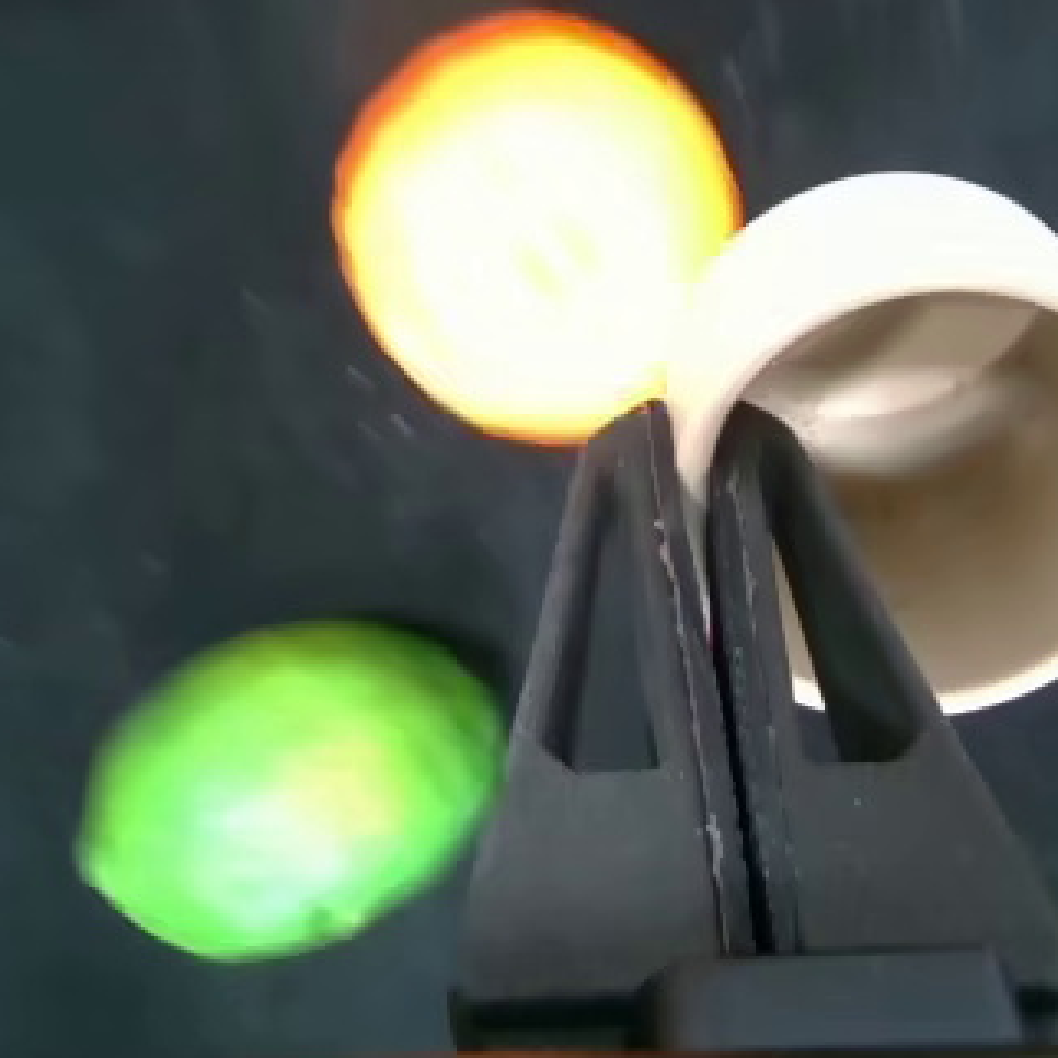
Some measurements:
> Before the grasp: does the green lime fit within a 0.04 meters grip aperture? (Y/N)
N.
> If you measured straight from the green lime @ (290, 783) to the cream mug @ (977, 428) with a ruler, what would you get?
Roughly 0.134 meters.
